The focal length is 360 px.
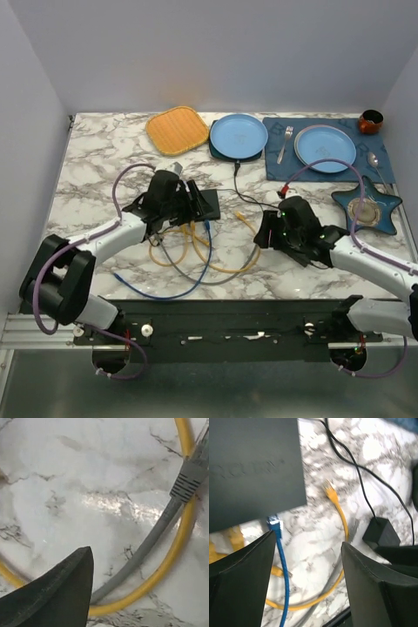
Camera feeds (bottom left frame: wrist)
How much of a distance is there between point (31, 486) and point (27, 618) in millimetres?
172

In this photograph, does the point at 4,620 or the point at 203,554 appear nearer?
the point at 4,620

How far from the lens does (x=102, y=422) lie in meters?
0.210

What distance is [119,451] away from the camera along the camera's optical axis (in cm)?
20.9

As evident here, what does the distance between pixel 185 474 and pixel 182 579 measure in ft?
0.210

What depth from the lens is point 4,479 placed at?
0.841 ft

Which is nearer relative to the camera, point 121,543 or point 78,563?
point 78,563

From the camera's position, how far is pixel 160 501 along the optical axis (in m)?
0.202

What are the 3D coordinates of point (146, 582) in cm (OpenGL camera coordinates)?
(2.5, -3.4, -20.9)

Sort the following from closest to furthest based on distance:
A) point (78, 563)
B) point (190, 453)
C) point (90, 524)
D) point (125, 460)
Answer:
point (78, 563)
point (190, 453)
point (125, 460)
point (90, 524)

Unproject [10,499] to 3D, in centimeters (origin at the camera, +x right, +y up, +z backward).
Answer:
(-6.3, 1.6, -26.0)

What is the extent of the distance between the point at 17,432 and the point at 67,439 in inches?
1.55

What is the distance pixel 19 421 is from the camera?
0.791ft

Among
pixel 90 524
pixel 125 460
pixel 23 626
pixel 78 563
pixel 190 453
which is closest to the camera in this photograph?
pixel 23 626

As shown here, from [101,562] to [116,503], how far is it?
0.040m

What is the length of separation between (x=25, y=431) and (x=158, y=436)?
93 millimetres

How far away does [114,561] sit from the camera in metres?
0.228

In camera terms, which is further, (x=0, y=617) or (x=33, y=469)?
(x=33, y=469)

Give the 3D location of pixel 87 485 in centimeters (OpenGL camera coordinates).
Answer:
(-1.0, 2.3, -22.5)

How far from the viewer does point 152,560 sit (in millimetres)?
214

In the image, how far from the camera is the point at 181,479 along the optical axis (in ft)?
0.588

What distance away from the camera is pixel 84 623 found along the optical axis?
137 millimetres

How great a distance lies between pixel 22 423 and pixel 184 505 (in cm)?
12.0
